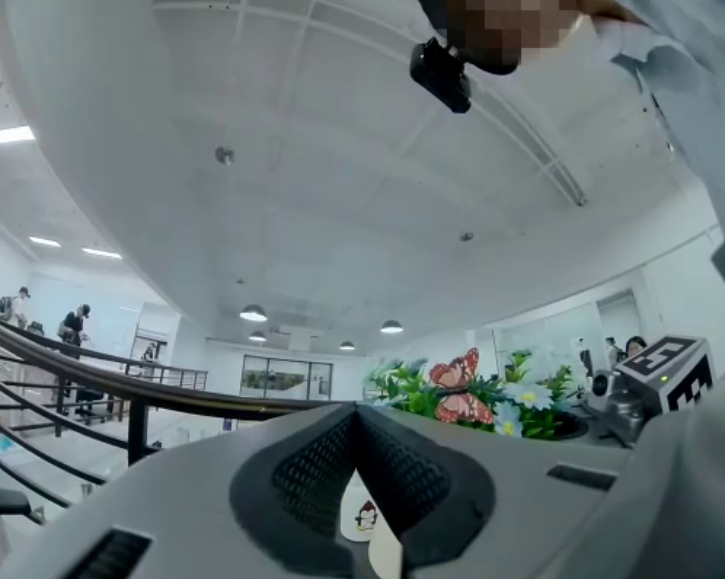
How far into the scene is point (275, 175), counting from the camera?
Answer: around 262.2 centimeters
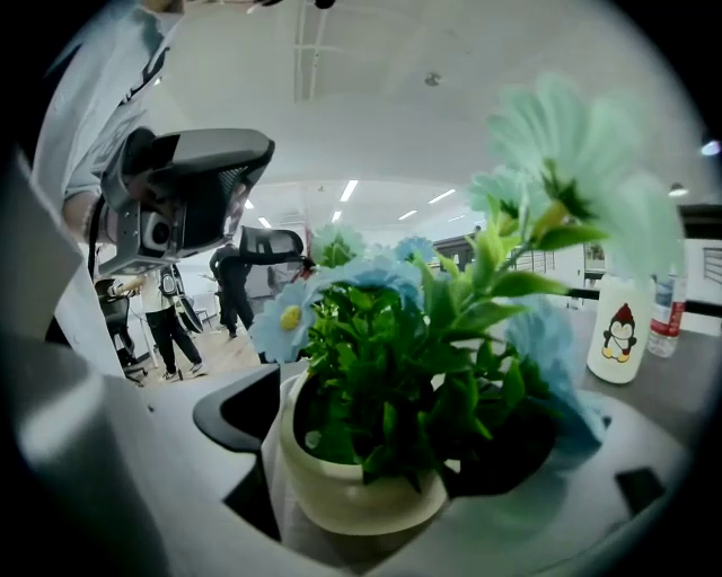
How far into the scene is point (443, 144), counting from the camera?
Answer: around 221.1 centimeters
